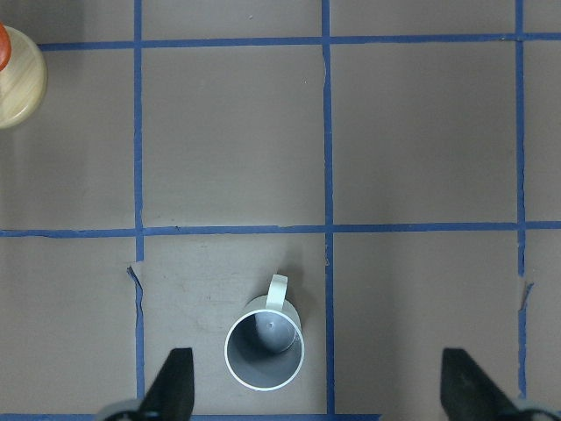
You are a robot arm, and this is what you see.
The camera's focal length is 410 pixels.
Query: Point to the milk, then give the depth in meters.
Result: milk not visible
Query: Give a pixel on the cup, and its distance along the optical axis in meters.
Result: x=266, y=353, 0.51 m
